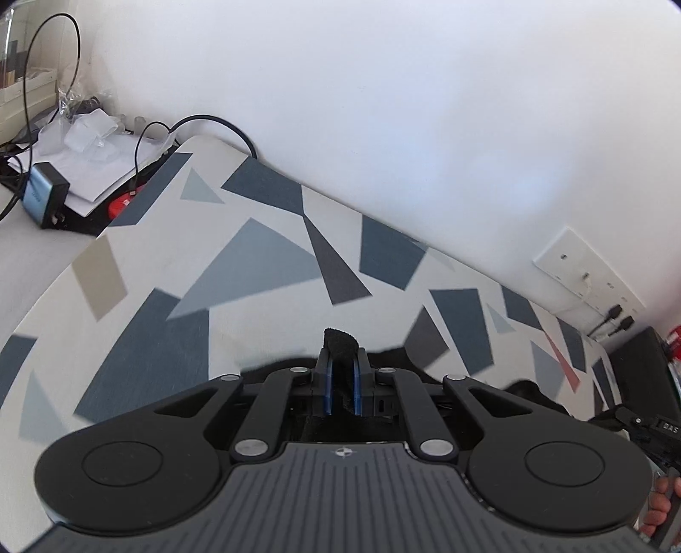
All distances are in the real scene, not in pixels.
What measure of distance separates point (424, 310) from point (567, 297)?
1.218 feet

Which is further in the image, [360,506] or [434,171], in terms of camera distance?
[434,171]

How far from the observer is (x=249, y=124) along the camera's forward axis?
14.87 inches

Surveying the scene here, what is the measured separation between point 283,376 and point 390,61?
0.358 m

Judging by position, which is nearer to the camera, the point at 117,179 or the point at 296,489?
the point at 296,489

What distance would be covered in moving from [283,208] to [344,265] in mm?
105

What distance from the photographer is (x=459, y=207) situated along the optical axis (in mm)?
427

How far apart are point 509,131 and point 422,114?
0.117m

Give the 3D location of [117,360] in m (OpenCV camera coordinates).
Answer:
(-0.170, 0.059, 0.193)

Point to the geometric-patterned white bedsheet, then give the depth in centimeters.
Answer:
[256, 264], 31.0 centimeters

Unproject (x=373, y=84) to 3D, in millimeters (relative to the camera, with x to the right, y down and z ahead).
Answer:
(37, -233, 325)

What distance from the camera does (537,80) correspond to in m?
0.273

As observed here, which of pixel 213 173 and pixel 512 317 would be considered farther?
pixel 512 317

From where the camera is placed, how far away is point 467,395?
3.28 inches

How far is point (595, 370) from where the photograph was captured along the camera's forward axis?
49.2 centimetres

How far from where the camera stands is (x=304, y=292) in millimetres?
313

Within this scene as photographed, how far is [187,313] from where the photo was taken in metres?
0.247

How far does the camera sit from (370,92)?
1.090ft
